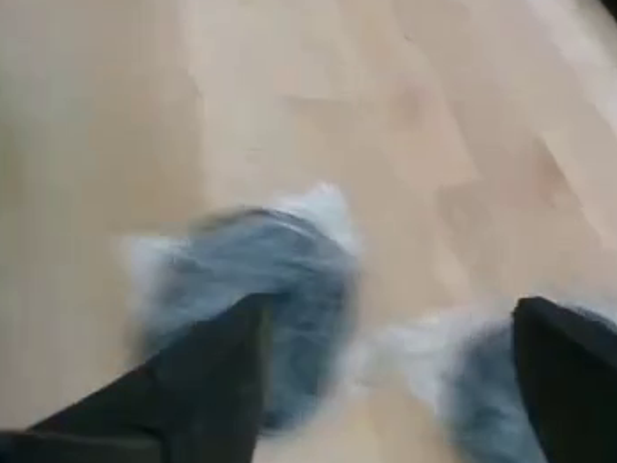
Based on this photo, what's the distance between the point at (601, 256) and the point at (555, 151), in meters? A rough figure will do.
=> 0.07 m.
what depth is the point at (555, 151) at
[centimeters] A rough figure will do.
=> 32 cm.
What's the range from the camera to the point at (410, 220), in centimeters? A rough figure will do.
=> 28 cm.
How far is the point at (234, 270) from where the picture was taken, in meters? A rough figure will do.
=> 0.23 m.
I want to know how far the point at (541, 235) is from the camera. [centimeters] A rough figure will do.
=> 28 cm.
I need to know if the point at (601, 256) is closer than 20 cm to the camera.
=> No.
